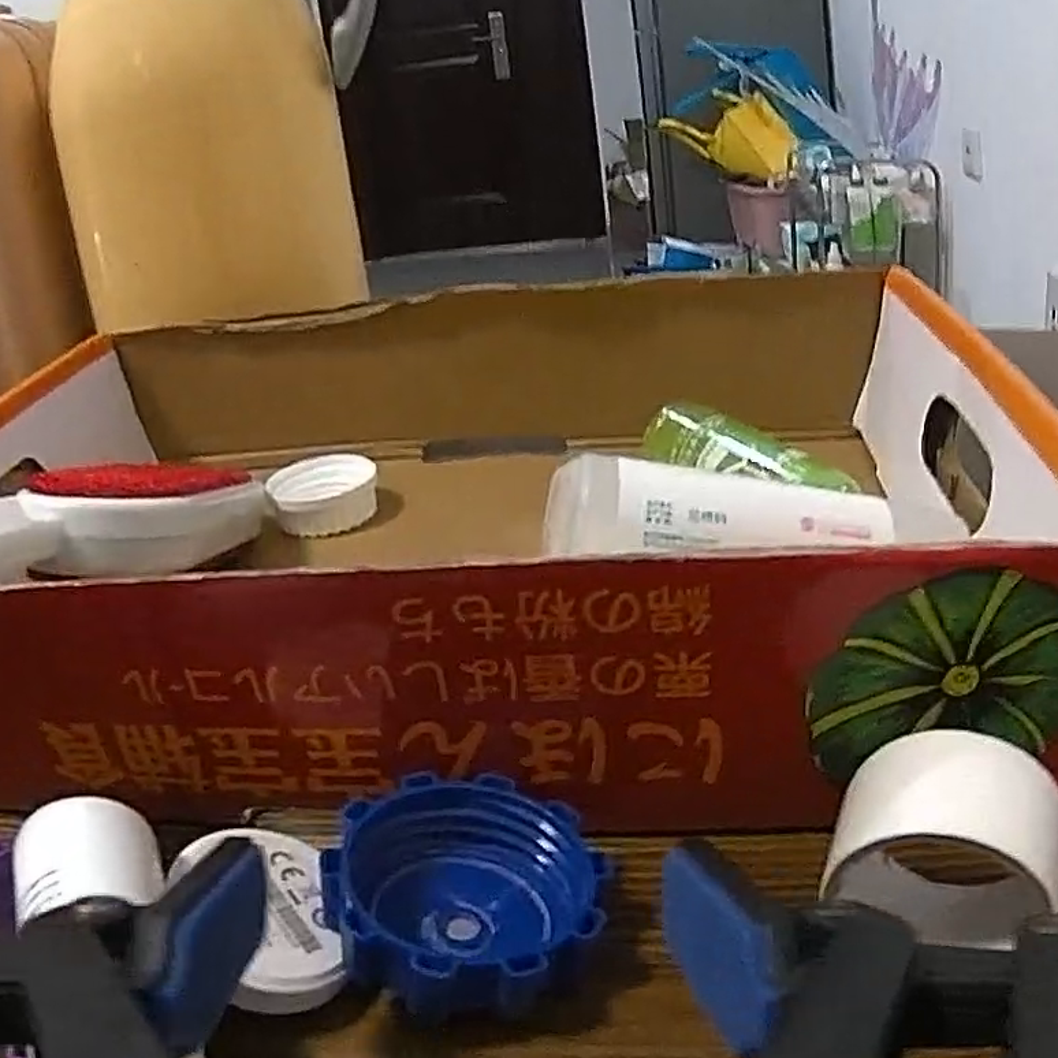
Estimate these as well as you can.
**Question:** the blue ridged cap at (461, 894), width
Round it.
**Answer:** approximately 5 cm

